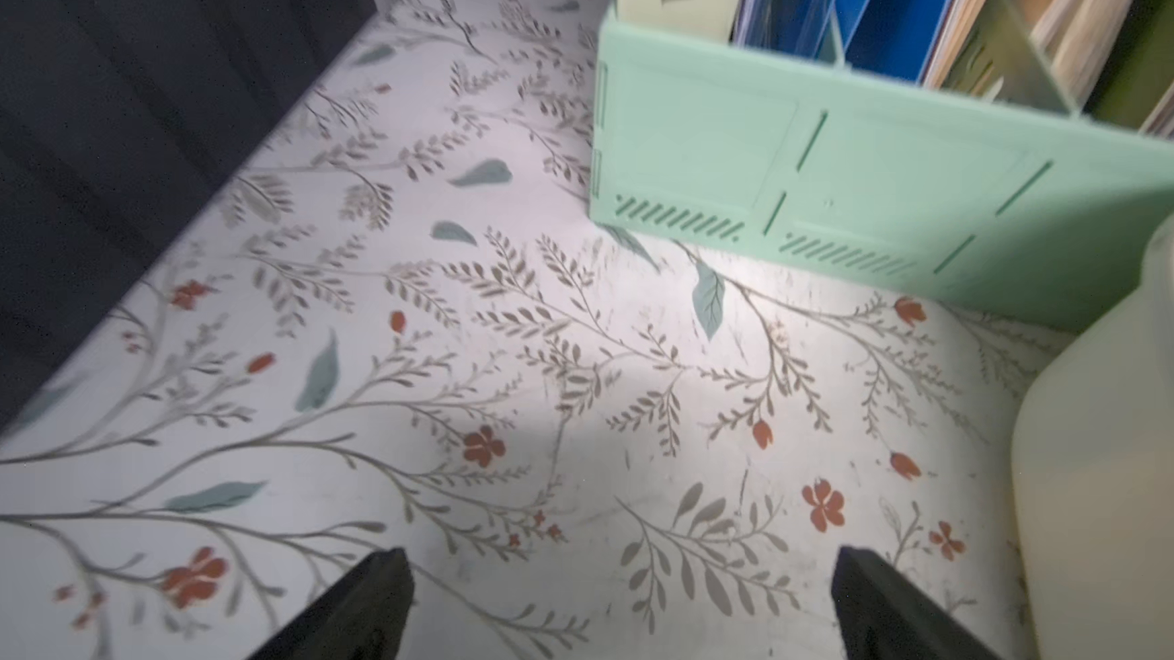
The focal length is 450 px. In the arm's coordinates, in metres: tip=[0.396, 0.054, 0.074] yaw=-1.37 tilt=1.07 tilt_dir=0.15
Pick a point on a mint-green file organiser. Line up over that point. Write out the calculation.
Mint-green file organiser: at (976, 203)
Spot straight below the gripper: (598, 597)
Gap right in the image ≈ 0.141 m
Gap up in the image ≈ 0.119 m
Image right, in the arm's axes = (cos(yaw), sin(yaw)) = (cos(-1.37), sin(-1.37)) = (0.199, -0.980)
Image up, in the arm's axes = (-sin(yaw), cos(yaw)) = (0.980, 0.199)
Move = gap right × image right + gap up × image up = 0.141 × (0.199, -0.980) + 0.119 × (0.980, 0.199) = (0.145, -0.114) m
Goal = tip + move = (0.396, 0.054) + (0.145, -0.114) = (0.541, -0.060) m
Distance to move = √(0.145² + (-0.114)²) = 0.184 m
Lined up already (within 0.02 m)? 0.184 ≥ 0.02, so no
